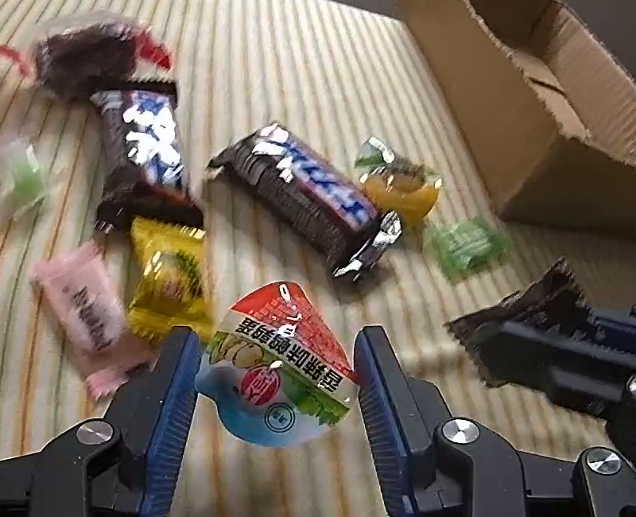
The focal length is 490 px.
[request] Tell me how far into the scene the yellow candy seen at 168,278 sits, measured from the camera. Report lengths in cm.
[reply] around 14.5 centimeters
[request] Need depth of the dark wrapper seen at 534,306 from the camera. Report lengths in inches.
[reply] around 5.1 inches
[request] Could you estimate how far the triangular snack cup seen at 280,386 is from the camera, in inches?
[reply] around 4.5 inches
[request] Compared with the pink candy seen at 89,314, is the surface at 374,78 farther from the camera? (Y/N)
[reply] Y
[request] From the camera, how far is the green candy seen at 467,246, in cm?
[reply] around 22.3 centimeters
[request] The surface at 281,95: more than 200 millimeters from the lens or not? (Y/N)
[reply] Y
